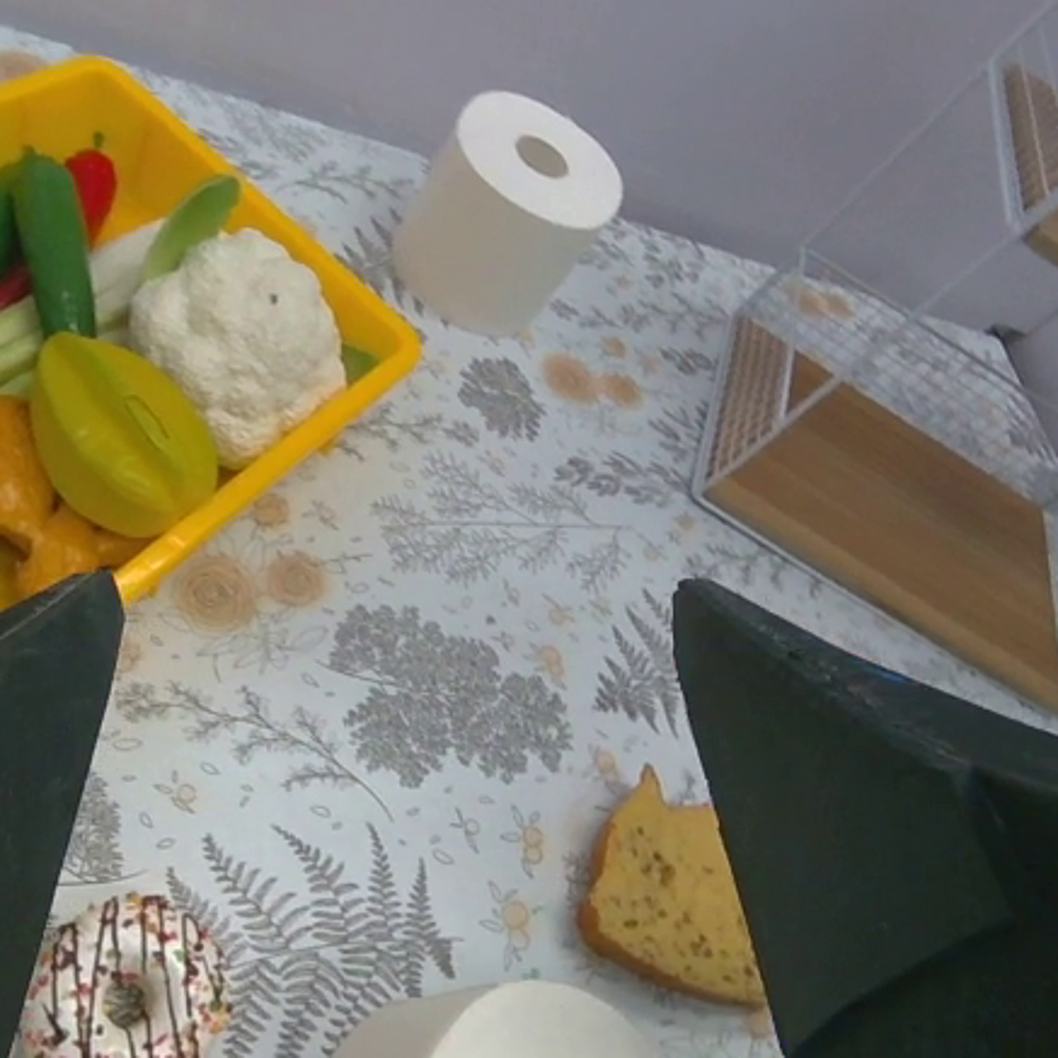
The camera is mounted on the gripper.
Does moving the sprinkled donut a short way to the right in the image take it farther from the white roll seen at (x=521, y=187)?
Options: no | yes

no

Adding atmospheric haze in post, where far objects fade toward gray, which of the sprinkled donut or the white roll would keep more of its original color?
Options: the white roll | the sprinkled donut

the sprinkled donut

Would a gripper entering from the left border of the photo reach the cauliflower sooner than one entering from the right border?
Options: yes | no

yes

In a NumPy image array indexed as img[row, col] with row 0 at the top, is the row index of the cauliflower smaller than that of the sprinkled donut?
Options: yes | no

yes

If pixel rows were numbered from the bottom of the photo upward, which of the cauliflower or the sprinkled donut would sit on a lower-numbered row?
Options: the cauliflower | the sprinkled donut

the sprinkled donut

Which fits the blank to make this false, farther from or closer to: 'the sprinkled donut is ___ the camera than the white roll'?
Options: closer to | farther from

farther from

